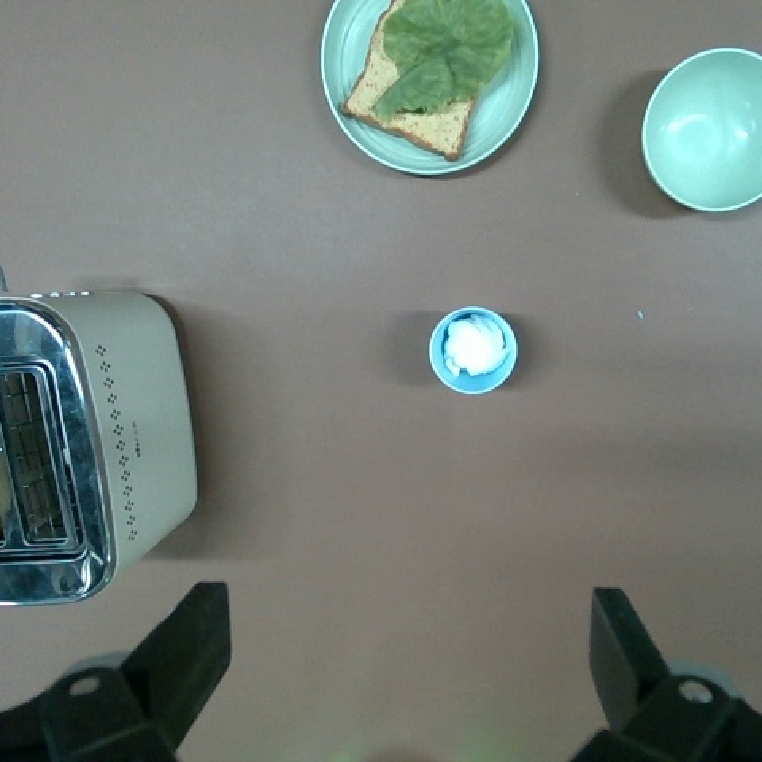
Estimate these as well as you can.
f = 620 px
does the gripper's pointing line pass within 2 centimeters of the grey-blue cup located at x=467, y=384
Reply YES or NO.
NO.

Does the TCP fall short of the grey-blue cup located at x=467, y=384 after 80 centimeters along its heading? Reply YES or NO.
NO.

